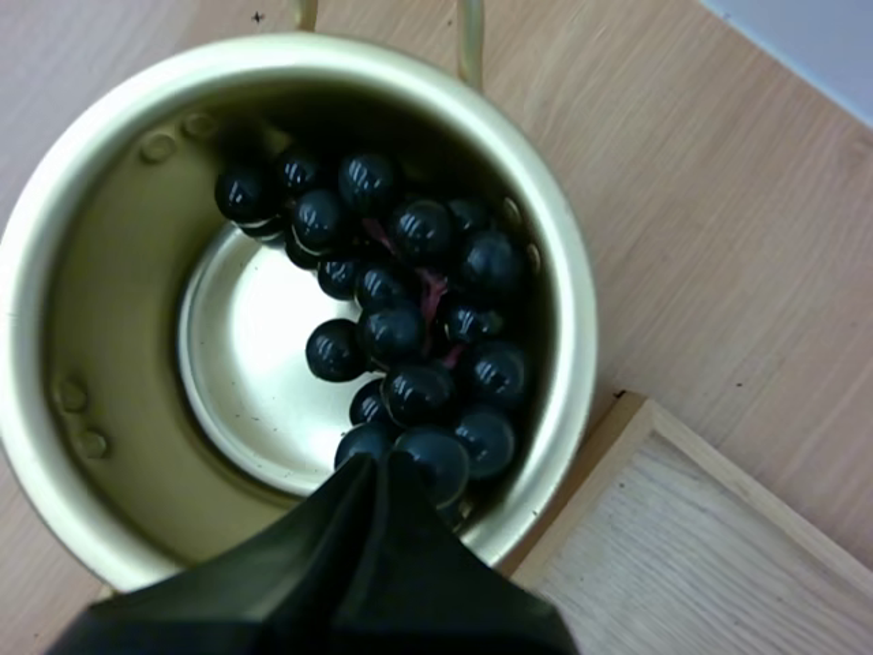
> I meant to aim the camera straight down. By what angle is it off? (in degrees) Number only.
3
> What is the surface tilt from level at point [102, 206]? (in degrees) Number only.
80
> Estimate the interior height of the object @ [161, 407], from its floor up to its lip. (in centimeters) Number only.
7
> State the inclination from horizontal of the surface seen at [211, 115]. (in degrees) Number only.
75
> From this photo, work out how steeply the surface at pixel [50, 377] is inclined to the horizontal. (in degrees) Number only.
77
